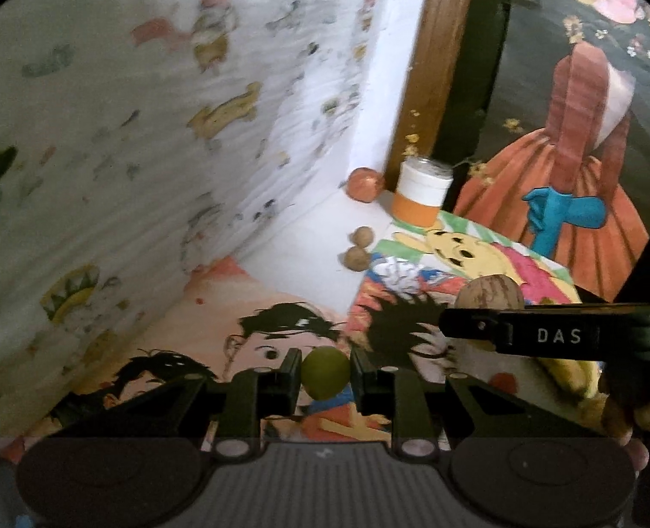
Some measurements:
Could you figure out which of the surface at (452, 361) and the surface at (436, 39) is farther away? Answer: The surface at (436, 39)
I'm wondering how far the surface at (146, 228) is from the surface at (238, 52). Use cm. Spell it out. Answer: Twelve centimetres
Estimate how far from the lens the surface at (333, 161) is. Use cm. Spell it out. Answer: Fifty-one centimetres
